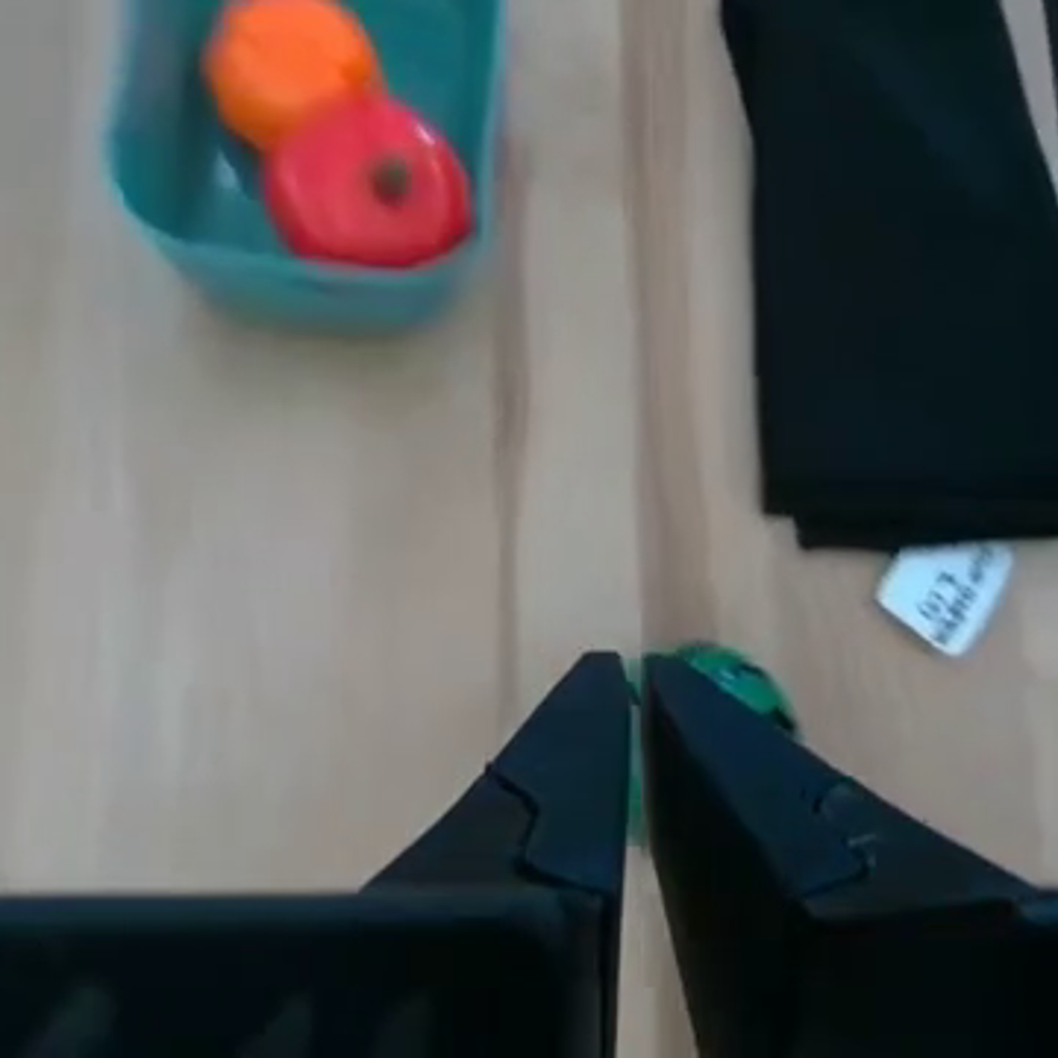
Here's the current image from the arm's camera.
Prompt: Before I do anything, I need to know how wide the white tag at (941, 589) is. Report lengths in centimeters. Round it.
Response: 4 centimeters.

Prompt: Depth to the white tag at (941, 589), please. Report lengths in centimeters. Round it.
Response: 32 centimeters.

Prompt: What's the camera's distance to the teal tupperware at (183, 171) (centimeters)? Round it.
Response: 29 centimeters.

